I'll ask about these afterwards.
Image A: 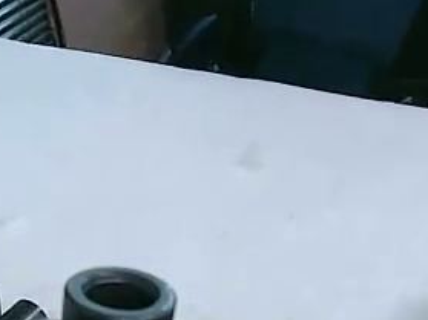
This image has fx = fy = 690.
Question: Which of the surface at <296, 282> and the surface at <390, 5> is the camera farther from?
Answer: surface at <390, 5>

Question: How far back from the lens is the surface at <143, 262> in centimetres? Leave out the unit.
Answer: 31.6

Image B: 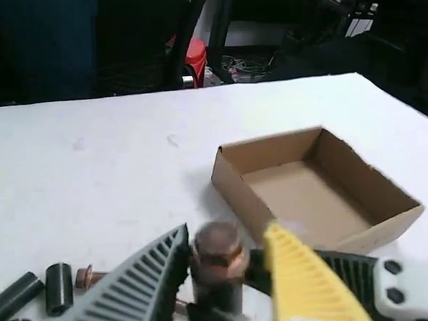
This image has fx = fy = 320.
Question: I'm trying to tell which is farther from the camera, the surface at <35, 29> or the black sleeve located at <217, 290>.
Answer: surface at <35, 29>

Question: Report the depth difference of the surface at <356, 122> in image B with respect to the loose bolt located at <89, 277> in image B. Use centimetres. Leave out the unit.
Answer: 35.2

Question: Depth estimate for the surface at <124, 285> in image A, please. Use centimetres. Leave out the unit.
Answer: 12.6

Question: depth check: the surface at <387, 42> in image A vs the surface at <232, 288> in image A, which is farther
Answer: surface at <387, 42> in image A

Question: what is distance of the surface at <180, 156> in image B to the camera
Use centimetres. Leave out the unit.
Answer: 44.2

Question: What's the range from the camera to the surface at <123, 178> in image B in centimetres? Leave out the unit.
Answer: 39.4

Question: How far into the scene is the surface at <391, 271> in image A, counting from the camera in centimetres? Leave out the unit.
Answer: 31.8

